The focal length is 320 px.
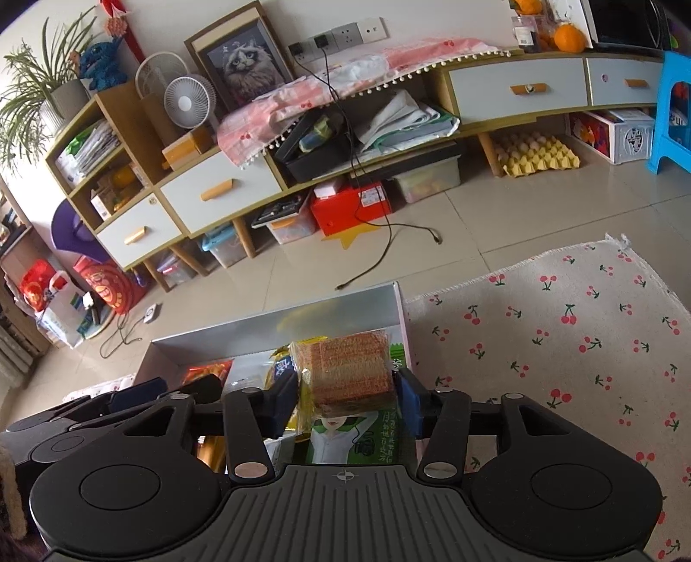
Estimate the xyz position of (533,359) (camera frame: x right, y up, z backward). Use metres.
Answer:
(0.125, -0.041, -0.189)

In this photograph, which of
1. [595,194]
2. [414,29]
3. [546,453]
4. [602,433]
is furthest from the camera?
[414,29]

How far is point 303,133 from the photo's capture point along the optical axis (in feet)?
2.501

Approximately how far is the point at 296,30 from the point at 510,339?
3.564ft

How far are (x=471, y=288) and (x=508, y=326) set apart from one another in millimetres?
49

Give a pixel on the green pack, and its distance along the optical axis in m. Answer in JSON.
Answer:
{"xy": [359, 437], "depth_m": 0.154}

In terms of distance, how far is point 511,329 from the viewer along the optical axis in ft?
0.694

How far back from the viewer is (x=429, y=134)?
2.492 ft

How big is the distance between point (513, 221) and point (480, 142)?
29.9cm

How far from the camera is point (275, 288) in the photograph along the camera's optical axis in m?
0.930

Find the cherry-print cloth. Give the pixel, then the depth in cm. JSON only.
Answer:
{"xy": [562, 329], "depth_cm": 19.2}

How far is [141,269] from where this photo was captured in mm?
1160

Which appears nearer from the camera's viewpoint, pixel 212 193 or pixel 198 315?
pixel 212 193

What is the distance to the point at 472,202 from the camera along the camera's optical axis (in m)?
0.863

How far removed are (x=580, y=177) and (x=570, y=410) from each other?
97.1 centimetres

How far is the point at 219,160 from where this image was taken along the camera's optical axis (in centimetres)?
81.5

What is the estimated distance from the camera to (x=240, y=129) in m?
0.776

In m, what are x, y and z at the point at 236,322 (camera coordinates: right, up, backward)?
(-0.093, -0.021, -0.259)

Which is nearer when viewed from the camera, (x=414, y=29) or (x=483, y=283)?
(x=483, y=283)
